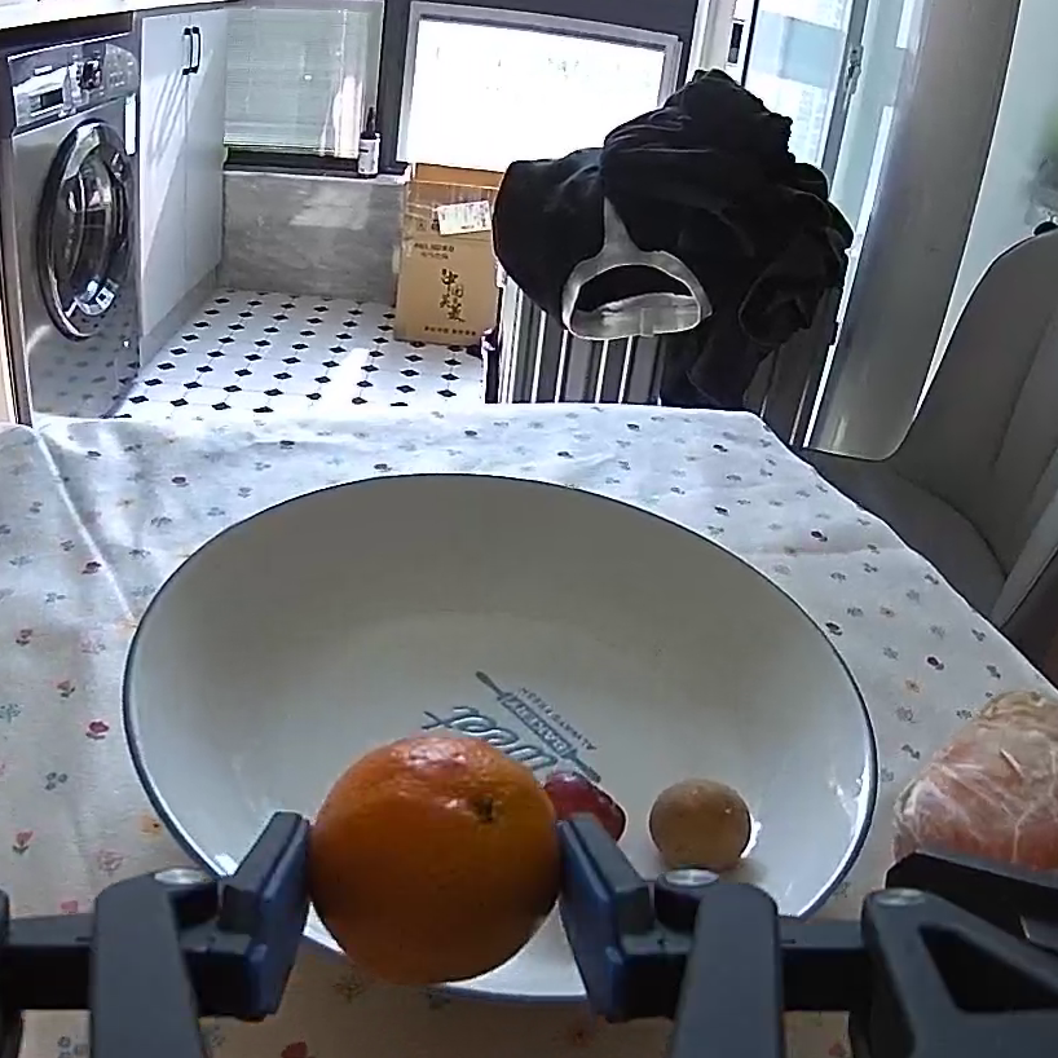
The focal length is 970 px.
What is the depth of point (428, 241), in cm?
230.6
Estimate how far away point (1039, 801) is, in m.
0.16
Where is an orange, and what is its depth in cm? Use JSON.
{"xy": [432, 855], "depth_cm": 13.3}
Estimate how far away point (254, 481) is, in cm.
40.0
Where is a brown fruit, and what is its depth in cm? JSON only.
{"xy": [697, 820], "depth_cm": 23.5}
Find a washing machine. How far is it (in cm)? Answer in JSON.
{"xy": [65, 114], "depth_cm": 145.4}
